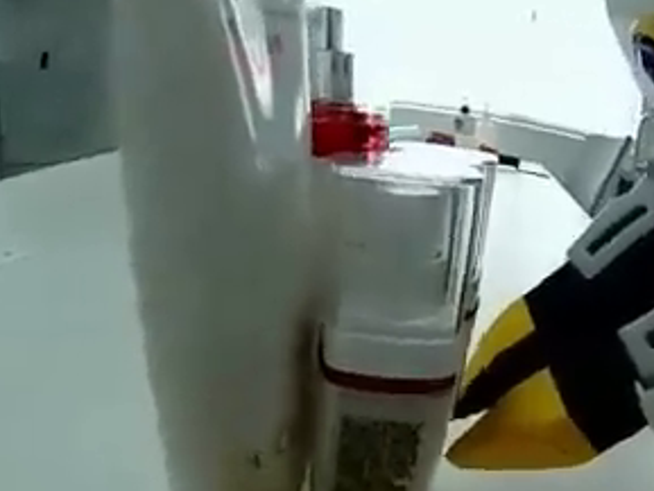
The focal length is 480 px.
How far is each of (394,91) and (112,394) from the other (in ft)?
7.639

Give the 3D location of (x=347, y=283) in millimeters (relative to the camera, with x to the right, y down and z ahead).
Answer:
(4, 7, 88)

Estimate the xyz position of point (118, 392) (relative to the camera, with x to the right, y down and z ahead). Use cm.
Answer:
(-10.0, 6.7, 20.6)

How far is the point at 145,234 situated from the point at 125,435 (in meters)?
0.144

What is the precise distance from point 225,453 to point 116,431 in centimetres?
12.3

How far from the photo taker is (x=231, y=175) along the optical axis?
0.236 feet

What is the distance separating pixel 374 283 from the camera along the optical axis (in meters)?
0.086

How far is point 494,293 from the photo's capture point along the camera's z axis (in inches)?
14.29

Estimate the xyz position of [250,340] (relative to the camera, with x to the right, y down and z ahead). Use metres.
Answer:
(-0.013, 0.016, 0.081)

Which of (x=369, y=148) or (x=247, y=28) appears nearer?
(x=247, y=28)

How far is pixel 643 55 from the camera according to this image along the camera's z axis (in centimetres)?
10.0

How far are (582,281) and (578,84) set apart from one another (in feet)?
7.617

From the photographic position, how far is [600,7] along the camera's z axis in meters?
1.848

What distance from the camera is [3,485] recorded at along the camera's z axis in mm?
138

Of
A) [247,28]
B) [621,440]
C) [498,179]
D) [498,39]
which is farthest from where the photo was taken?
[498,39]

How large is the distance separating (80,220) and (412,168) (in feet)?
1.693

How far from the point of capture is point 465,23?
6.935ft

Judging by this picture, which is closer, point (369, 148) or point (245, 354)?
point (245, 354)

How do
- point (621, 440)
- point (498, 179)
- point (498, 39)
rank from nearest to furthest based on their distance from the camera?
1. point (621, 440)
2. point (498, 179)
3. point (498, 39)

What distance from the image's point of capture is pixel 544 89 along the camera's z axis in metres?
2.075

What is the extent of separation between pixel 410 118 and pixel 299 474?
233.3 centimetres

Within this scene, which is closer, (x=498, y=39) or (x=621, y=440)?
(x=621, y=440)

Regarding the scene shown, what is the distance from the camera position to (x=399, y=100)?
7.648ft
